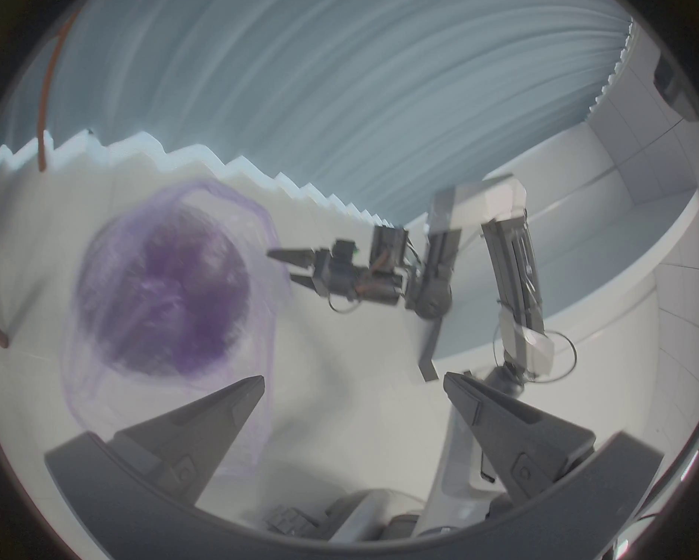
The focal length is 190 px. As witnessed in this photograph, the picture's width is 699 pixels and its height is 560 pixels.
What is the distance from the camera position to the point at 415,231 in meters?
2.003

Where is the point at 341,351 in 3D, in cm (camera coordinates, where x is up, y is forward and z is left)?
(-25.2, 66.1, 3.0)

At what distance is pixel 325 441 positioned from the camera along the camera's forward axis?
1.428ft

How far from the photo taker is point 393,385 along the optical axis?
2.612 feet

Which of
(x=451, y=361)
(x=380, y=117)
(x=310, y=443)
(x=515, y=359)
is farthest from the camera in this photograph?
(x=451, y=361)

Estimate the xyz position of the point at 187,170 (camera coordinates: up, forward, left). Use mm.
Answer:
(344, 446, 506)

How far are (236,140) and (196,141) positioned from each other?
0.136 metres

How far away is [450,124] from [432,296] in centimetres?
107.3

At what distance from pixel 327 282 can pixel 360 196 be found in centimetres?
101.7

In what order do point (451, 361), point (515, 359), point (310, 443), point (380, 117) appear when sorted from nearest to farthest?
point (515, 359) → point (310, 443) → point (380, 117) → point (451, 361)

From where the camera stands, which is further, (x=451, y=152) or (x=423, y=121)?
(x=451, y=152)

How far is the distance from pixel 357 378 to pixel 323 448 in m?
0.273

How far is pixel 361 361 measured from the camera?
714mm

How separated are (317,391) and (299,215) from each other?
2.410ft

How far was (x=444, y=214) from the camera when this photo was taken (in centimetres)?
24.0

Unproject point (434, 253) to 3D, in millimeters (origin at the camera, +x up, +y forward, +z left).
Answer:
(38, 260, -121)

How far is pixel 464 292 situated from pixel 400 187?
4.231 feet

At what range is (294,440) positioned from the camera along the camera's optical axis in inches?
15.10

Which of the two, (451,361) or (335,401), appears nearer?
(335,401)

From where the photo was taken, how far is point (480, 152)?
3.606ft

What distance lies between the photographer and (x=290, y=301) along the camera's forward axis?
60.4 cm

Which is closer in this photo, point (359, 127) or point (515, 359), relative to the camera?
point (515, 359)

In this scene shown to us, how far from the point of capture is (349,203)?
1.203 meters
